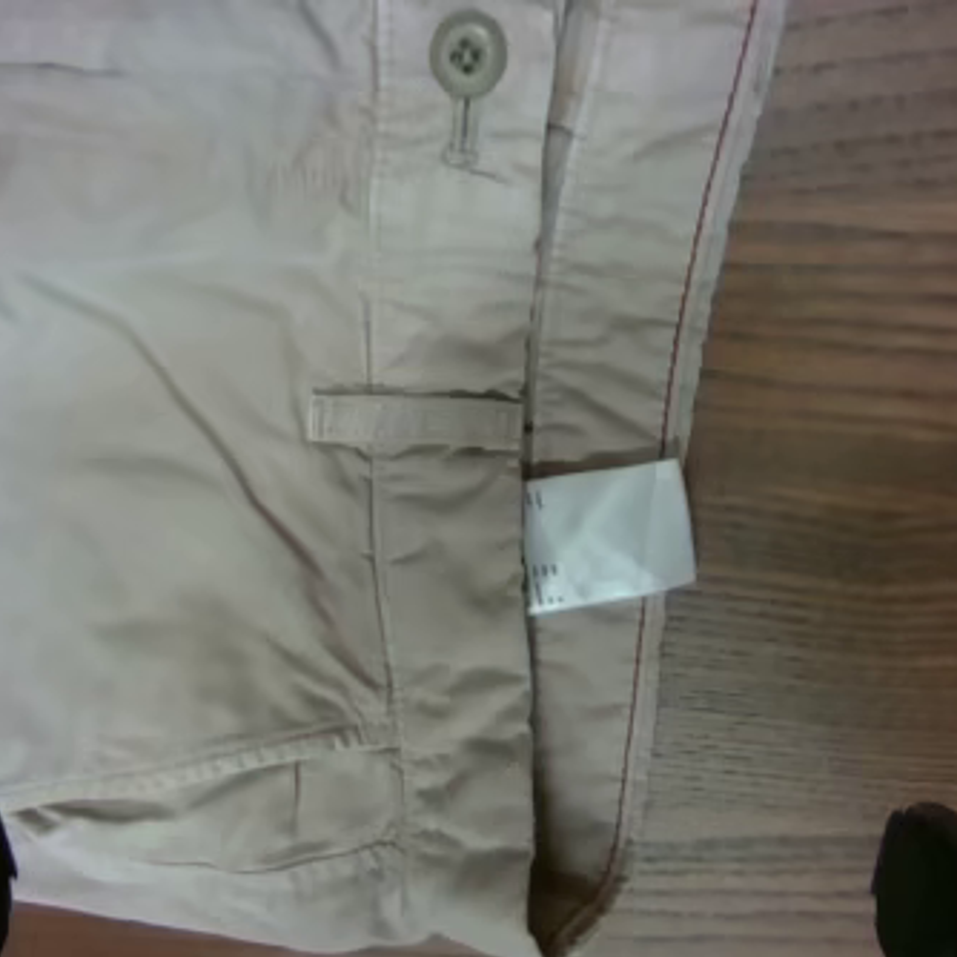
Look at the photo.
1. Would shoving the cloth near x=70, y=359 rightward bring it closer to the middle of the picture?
yes
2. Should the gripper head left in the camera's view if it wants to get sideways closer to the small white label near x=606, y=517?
no
